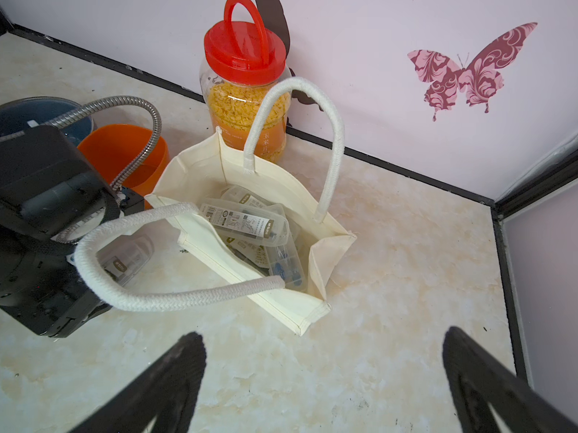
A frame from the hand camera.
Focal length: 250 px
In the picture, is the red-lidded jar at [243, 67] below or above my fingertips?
above
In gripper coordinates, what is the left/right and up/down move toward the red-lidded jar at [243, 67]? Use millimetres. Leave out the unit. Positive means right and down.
[-107, -94]
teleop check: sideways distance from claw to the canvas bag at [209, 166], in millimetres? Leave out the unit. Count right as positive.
-161
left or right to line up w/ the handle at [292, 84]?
left
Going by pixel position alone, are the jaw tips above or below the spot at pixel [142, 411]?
above
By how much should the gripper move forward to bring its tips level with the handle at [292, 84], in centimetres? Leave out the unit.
18
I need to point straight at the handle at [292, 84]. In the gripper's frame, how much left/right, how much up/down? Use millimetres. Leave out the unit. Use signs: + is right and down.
[-31, -80]
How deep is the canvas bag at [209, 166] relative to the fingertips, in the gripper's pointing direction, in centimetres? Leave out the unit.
26
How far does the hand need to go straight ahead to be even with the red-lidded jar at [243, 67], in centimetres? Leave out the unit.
30
